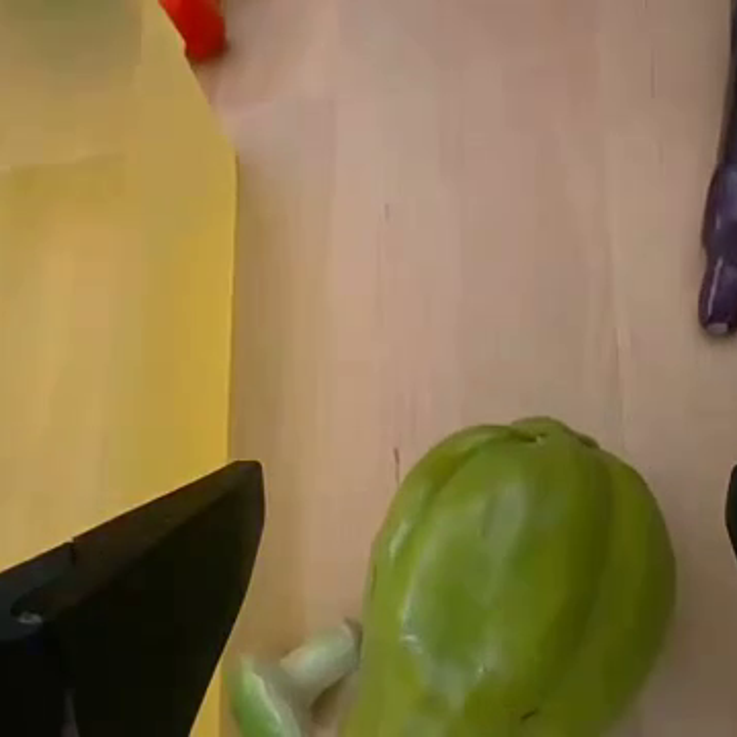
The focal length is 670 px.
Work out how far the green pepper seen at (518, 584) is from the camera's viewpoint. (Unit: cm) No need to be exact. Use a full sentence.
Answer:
Along the camera's viewing axis, the green pepper seen at (518, 584) is 13 cm out.
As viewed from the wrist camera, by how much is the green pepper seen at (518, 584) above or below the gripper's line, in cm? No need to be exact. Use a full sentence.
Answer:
Viewed through the wrist-mounted camera, the green pepper seen at (518, 584) is displaced vertically from the gripper's boresight by 3 cm down.
